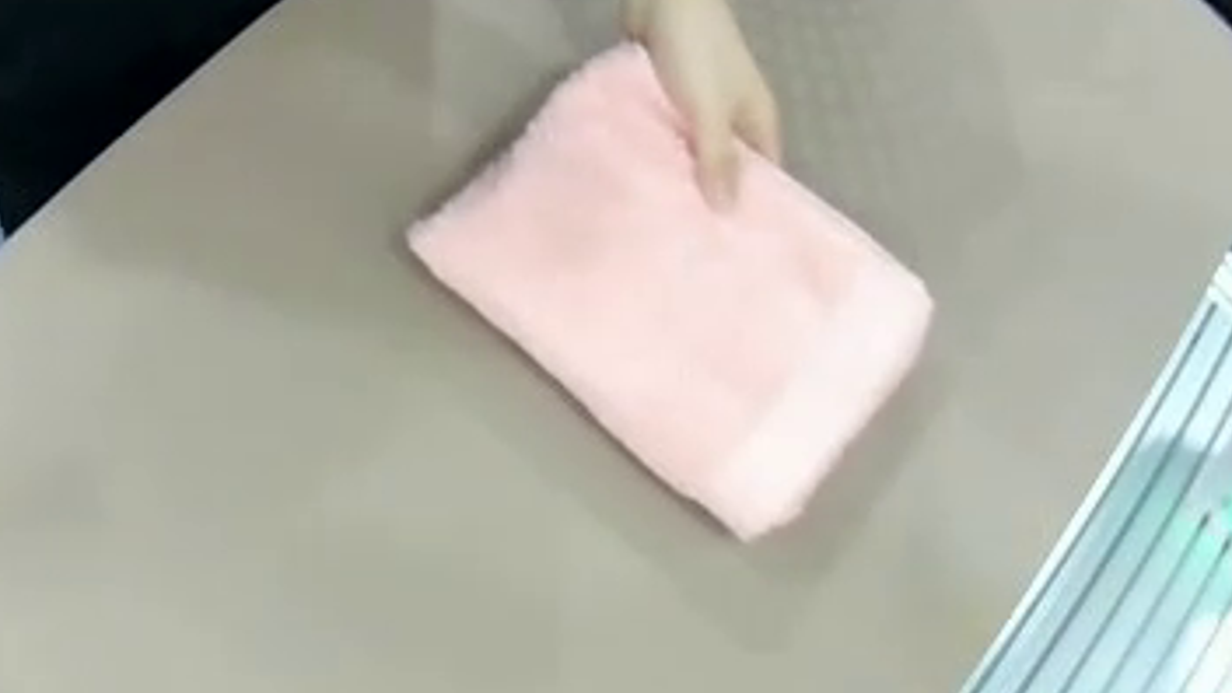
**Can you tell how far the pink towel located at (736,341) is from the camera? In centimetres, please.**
68.3 centimetres

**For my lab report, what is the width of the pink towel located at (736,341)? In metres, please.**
0.251 metres

